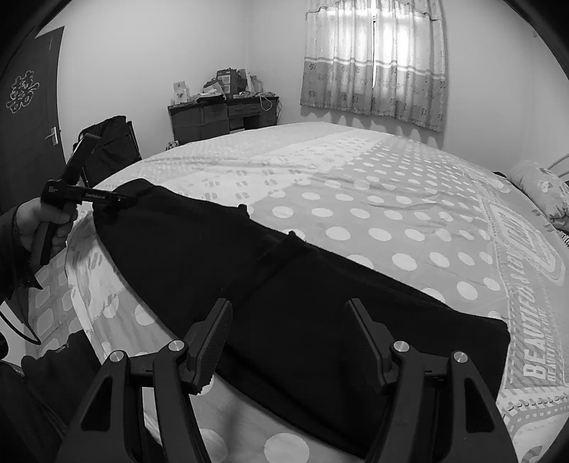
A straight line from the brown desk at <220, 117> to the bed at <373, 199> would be seventy-six inches long.
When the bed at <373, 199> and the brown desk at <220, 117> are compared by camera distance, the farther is the brown desk.
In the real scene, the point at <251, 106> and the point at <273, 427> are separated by ninety-nine inches, point to point.
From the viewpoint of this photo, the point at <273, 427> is four inches away.
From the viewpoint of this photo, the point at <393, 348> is three inches away.
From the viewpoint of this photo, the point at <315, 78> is seventy-three inches away.
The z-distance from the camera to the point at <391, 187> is sixteen inches.
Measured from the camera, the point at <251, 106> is seventy-eight inches away.
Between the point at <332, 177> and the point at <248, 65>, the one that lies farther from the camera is the point at <248, 65>.
